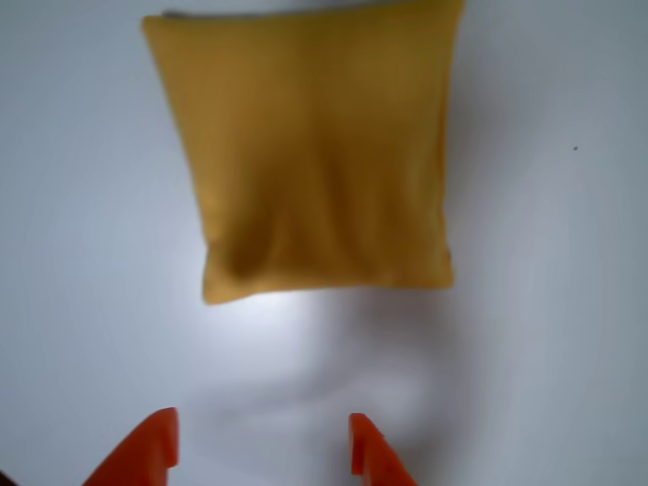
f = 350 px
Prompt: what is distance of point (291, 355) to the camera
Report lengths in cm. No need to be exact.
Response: 17 cm

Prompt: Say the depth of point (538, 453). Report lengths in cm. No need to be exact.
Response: 21 cm

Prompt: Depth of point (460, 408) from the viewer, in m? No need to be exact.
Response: 0.19 m

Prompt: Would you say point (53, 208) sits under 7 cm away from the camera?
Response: Nope

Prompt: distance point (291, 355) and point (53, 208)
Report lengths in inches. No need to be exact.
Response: 5 in

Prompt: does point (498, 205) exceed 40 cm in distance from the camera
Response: Nope

